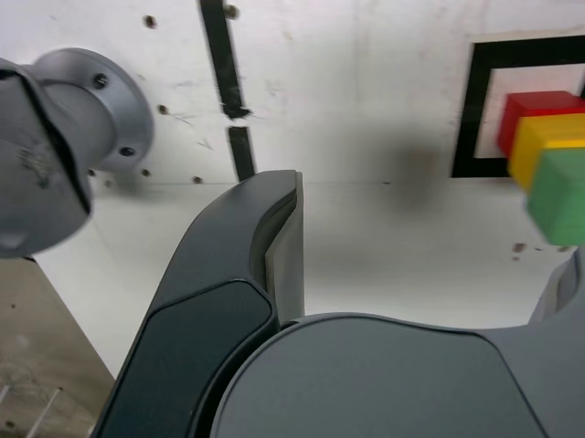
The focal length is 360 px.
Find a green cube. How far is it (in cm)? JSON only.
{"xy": [558, 192], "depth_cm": 19.2}
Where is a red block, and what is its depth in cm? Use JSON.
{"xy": [539, 102], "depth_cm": 23.9}
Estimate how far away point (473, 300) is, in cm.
37.8
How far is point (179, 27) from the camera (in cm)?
26.2
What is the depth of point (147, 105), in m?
0.30
